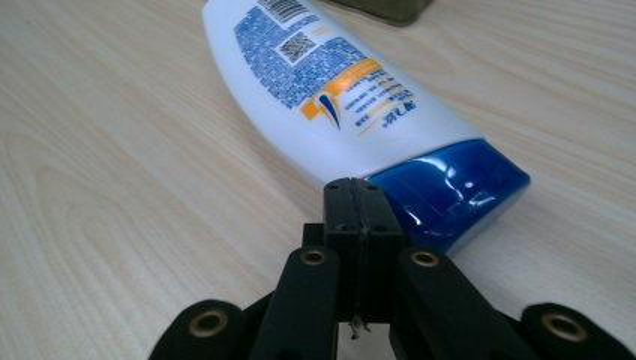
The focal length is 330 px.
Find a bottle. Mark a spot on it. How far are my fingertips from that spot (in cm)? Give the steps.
Where the fingertips would meet: pixel (343, 204), depth: about 11.2 cm
Bottle: pixel (345, 116), depth: about 12.3 cm
Ahead = object depth - fingertip depth = 12.3 - 11.2 = 1.1 cm
Right of the fingertips: about 0.2 cm
Down from the fingertips: about -3.3 cm
Straight-line distance = sqrt(ahead^2 + right^2 + down^2) = sqrt(1.1^2 + 0.2^2 + (-3.3)^2) = 3.5 cm
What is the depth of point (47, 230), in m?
0.153
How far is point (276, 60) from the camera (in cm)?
13.8
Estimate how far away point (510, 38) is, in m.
0.165
